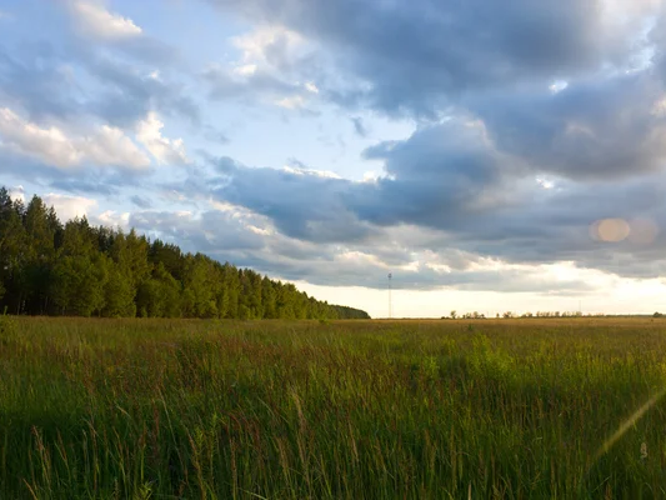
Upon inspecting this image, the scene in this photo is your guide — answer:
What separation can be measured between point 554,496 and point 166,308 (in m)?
59.7

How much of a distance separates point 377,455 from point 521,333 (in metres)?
16.5

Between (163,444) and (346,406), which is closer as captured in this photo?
(163,444)

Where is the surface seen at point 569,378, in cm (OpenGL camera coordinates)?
(312, -170, -623)

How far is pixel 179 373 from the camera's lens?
568 centimetres

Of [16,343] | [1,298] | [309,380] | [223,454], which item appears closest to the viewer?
[223,454]

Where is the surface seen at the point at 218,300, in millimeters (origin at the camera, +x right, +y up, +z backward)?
(-18129, -7995, -73014)

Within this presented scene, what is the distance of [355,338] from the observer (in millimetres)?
12897

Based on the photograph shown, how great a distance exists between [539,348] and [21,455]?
9.79 m

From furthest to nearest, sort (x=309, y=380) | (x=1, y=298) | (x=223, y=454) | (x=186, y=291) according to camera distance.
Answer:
(x=186, y=291) → (x=1, y=298) → (x=309, y=380) → (x=223, y=454)

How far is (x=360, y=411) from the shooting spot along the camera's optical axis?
12.7 feet

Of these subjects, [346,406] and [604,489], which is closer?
[604,489]

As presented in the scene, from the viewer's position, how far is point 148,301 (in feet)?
183

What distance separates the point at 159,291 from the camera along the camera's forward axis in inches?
2187

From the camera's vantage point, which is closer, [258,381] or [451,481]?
[451,481]

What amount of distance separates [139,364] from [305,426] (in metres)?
4.15

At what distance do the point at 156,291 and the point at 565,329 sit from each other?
4538cm

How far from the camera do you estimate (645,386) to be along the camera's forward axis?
5988 millimetres

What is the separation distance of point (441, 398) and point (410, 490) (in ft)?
5.79

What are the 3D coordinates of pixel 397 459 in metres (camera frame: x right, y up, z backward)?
(0.40, -1.28, -2.86)

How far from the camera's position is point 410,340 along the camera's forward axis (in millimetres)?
12364

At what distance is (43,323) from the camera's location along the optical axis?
15.3m

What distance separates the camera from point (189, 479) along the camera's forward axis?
305cm
